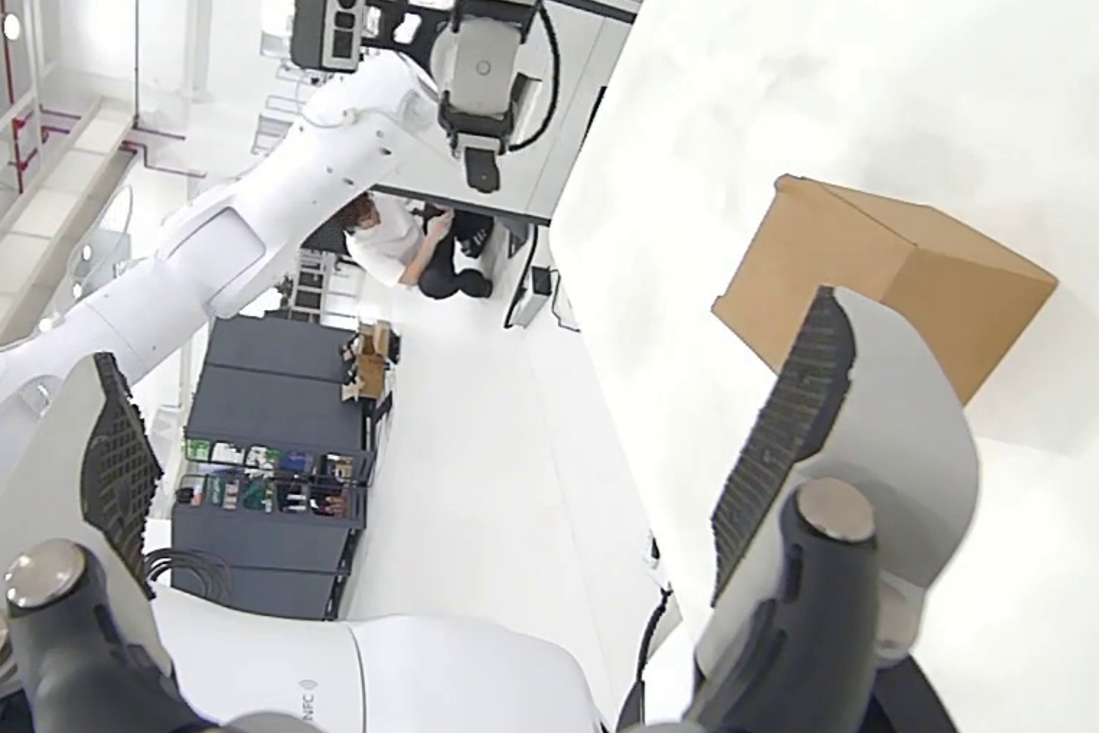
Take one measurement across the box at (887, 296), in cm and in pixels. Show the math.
Physical size ≈ 12.3 cm
Edges: (740, 262), (1025, 328)
Size in pixels = √((1025 - 740)² + (328 - 262)²) = 293 px
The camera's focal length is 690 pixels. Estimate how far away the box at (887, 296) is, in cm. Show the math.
Distance from the camera = focal length · physical size / size in pixels = 690 · 12.3 / 293 = 29.0 cm
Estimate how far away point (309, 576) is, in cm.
598.8
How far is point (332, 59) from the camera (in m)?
0.423
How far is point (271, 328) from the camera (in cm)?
534.5
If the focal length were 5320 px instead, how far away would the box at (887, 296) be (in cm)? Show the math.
Distance from the camera = focal length · physical size / size in pixels = 5320 · 12.3 / 293 = 223.3 cm
